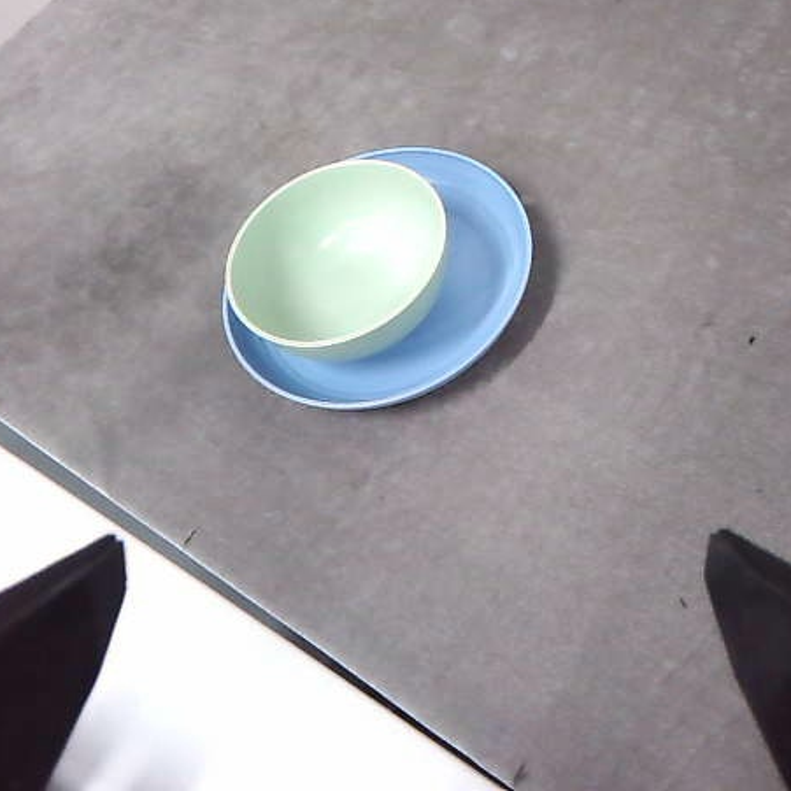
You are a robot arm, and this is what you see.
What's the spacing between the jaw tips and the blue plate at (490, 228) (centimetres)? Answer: roughly 39.4 cm
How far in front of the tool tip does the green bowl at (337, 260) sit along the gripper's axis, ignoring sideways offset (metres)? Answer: roughly 0.397 m
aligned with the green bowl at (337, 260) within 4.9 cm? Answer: no
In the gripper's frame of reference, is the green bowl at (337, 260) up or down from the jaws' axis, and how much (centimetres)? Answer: 4.8 cm down
